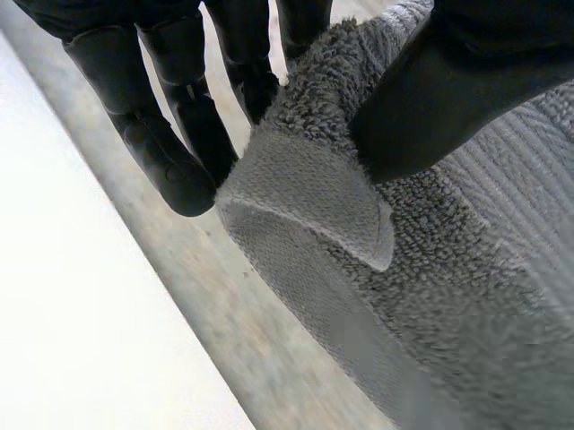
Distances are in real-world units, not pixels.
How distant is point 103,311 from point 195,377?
174 mm

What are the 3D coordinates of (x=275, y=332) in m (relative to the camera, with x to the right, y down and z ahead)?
(-0.019, 0.180, 0.549)

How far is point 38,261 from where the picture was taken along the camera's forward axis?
508mm

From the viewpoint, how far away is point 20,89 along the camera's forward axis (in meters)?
0.658

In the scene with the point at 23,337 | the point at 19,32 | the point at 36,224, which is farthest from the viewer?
the point at 19,32

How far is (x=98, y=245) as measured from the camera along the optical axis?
1.914 feet

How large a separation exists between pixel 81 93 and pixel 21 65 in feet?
0.477

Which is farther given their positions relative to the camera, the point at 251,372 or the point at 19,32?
the point at 19,32

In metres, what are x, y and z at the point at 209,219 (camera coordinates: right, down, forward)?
(-0.132, 0.002, 0.593)

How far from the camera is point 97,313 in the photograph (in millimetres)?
522

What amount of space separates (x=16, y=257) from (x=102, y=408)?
0.243 meters

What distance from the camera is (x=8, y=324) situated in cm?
44.0

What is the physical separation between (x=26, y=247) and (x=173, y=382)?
294 millimetres

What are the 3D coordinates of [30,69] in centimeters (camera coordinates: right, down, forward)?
(-51.2, -29.5, 69.2)

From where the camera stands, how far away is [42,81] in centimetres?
68.7

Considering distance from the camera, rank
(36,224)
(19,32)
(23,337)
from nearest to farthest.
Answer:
(23,337), (36,224), (19,32)

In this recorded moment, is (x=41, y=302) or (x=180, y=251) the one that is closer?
(x=41, y=302)

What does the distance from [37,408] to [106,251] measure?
0.243 m

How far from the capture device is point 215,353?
563 mm

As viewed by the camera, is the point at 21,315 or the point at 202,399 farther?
the point at 202,399

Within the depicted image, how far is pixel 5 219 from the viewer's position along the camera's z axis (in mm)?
512

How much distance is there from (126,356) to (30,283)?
0.554ft

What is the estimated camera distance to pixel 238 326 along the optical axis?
56.1 cm
